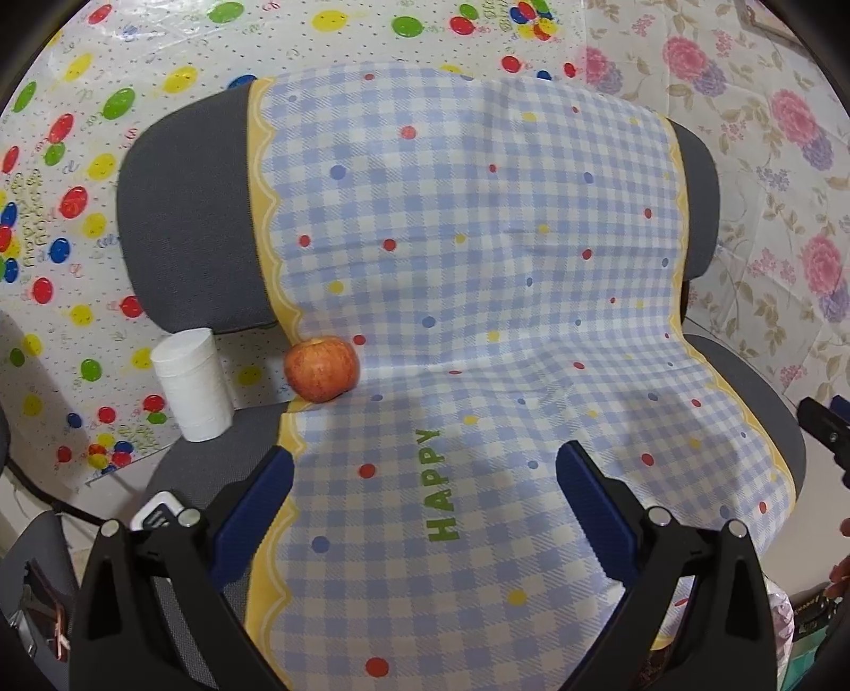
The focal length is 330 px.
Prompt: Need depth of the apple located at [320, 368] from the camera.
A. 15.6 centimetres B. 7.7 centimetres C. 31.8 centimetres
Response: C. 31.8 centimetres

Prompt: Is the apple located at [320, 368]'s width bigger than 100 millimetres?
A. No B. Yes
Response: A. No

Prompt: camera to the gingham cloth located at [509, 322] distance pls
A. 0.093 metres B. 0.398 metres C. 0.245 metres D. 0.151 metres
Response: B. 0.398 metres

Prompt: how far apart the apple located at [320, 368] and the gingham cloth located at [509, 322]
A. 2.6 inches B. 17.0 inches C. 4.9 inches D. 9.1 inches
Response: D. 9.1 inches

